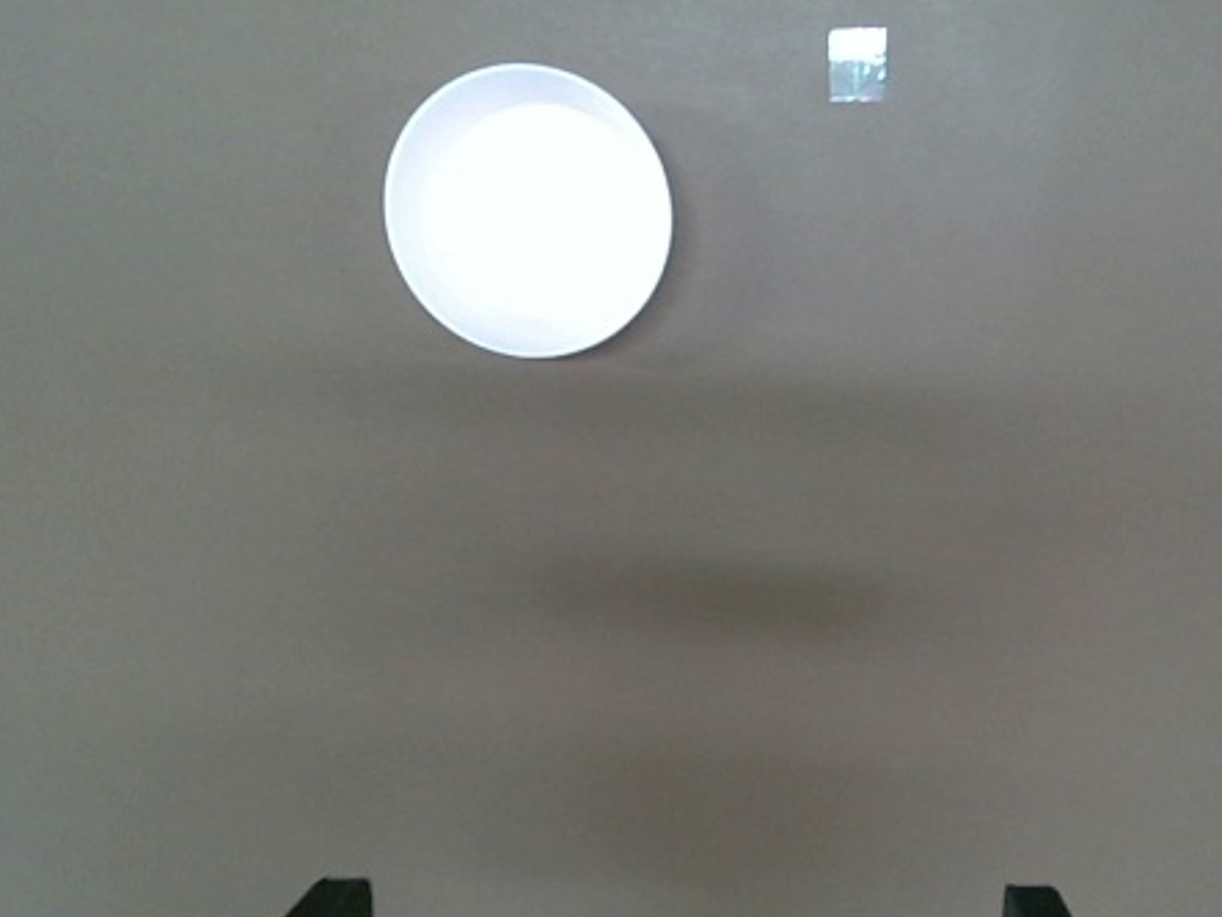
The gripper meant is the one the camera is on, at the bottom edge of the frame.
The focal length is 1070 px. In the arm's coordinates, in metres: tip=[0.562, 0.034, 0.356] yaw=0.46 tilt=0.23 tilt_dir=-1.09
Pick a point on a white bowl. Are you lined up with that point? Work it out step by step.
White bowl: pixel (527, 199)
Going straight down, the gripper lands at: (732, 389)
Gap right in the image ≈ -0.092 m
Gap up in the image ≈ 0.090 m
Image right, in the arm's axes = (cos(yaw), sin(yaw)) = (cos(0.46), sin(0.46)) = (0.896, 0.444)
Image up, in the arm's axes = (-sin(yaw), cos(yaw)) = (-0.444, 0.896)
Move = gap right × image right + gap up × image up = -0.092 × (0.896, 0.444) + 0.090 × (-0.444, 0.896) = (-0.122, 0.040) m
Goal = tip + move = (0.562, 0.034) + (-0.122, 0.040) = (0.440, 0.074) m
Length of the move = √((-0.122)² + 0.040²) = 0.128 m
Lined up (within 0.02 m)? 0.128 ≥ 0.02, so no
